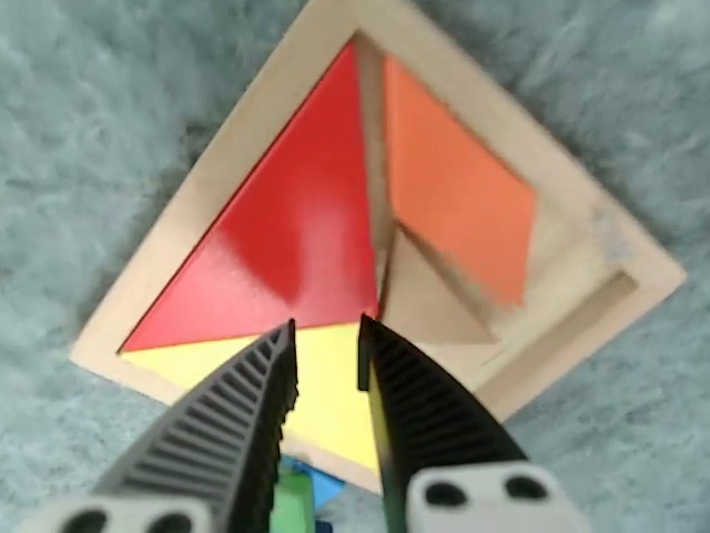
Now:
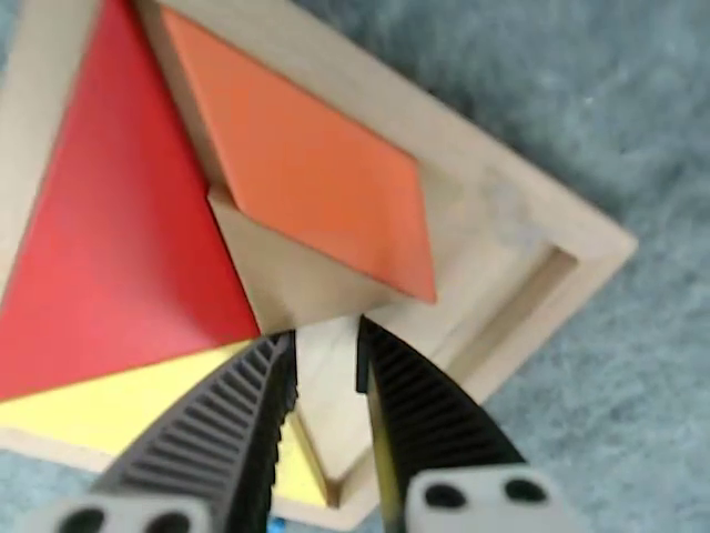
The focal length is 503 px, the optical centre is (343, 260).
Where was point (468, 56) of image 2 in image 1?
[581, 114]
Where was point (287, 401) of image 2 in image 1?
on the gripper
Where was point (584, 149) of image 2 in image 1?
[652, 194]
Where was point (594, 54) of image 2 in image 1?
[674, 124]
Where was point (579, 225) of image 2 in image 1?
[643, 254]
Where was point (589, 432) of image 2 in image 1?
[610, 430]
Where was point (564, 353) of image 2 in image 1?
[605, 359]
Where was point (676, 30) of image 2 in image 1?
out of view
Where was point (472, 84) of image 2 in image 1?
[578, 136]
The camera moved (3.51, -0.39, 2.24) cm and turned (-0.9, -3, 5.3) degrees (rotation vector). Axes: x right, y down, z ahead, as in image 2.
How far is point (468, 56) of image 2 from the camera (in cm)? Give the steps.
Same point in image 1: (581, 114)
Lens distortion: small
Corrected for the turn = (581, 114) rotated by (0.9, 3, -5.3) degrees = (600, 78)
Shift in x = 600 - 468 = 132 px
Pixels from centre = 600 - 343 = 257 px
Depth = (focal length * move right - pixels from centre * move ahead) / shift = (503 * 3.51 - 257 * 2.24) / 132 = (1765.53 - 575.68) / 132 = 1189.85 / 132 = 9.0 cm
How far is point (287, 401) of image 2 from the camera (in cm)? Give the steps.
Same point in image 1: it moves with the camera, so can't triangulate
Depth by eye ≈ 11.3 cm
